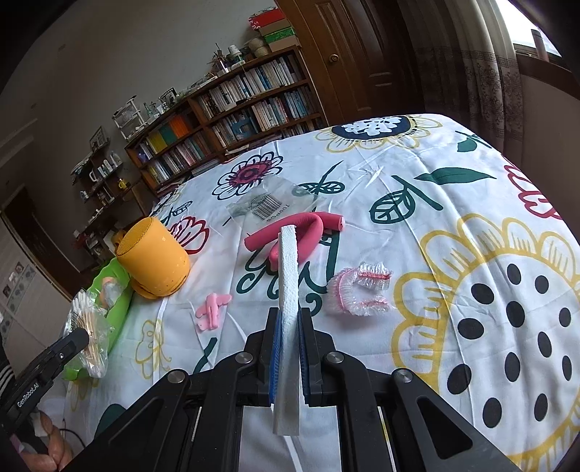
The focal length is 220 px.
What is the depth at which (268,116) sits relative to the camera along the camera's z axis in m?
1.324

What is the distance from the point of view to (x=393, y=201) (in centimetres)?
21.0

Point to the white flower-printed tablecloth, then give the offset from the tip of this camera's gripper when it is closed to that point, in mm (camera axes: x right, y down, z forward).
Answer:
(435,203), offset (142, -88, 56)

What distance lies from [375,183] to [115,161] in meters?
2.527

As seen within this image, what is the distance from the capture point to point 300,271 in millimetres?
197

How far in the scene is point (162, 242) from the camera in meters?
0.217

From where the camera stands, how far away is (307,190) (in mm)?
275

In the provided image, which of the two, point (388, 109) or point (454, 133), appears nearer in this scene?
point (454, 133)

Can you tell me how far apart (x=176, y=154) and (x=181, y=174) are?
7.55 inches

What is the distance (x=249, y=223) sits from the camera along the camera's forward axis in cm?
27.1

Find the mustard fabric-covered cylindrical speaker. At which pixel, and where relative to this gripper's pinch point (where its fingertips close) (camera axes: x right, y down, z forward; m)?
[154, 258], offset (-0.150, -0.034, 0.080)

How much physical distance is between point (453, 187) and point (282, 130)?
1468 millimetres

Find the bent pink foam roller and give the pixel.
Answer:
[301,232]

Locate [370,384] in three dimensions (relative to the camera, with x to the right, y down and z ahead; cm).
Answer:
(2.6, 4.3, 6.2)

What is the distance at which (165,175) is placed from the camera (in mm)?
1679

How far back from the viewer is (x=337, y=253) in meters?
0.195

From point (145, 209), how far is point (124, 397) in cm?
200.6

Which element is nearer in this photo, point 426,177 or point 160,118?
point 426,177

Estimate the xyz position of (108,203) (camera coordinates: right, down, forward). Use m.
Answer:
(-2.145, -0.610, 1.897)
